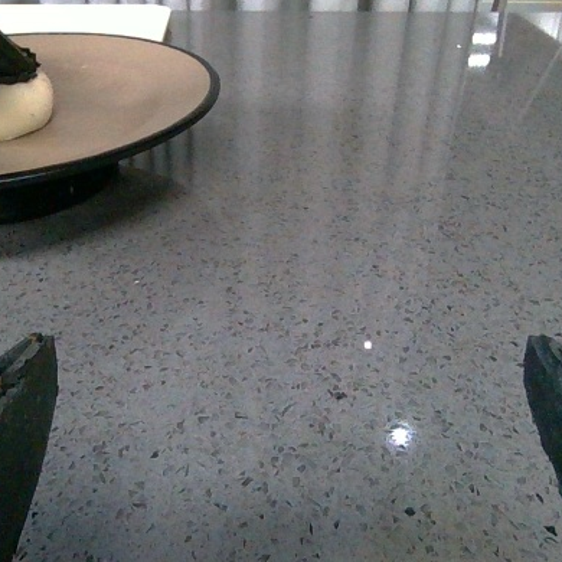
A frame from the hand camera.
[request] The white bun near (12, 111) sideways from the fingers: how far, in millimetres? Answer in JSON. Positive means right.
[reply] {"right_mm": -116}
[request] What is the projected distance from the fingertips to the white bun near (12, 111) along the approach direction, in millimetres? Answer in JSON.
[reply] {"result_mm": 192}
